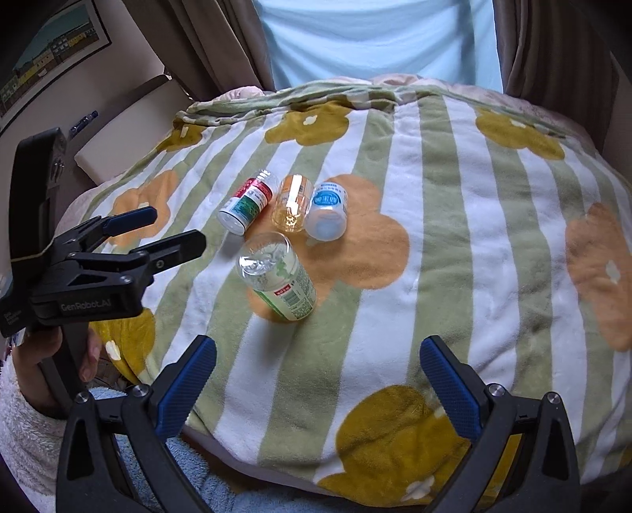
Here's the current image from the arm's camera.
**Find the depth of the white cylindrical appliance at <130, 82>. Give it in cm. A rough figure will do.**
I don't see any white cylindrical appliance in this image.

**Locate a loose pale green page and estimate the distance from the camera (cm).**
I'd need a view that shows the loose pale green page, and this one doesn't.

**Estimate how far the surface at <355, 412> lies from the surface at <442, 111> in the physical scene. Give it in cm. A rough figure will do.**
64 cm

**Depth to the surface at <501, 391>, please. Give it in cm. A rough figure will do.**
6 cm

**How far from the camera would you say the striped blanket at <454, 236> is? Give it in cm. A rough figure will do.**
31 cm

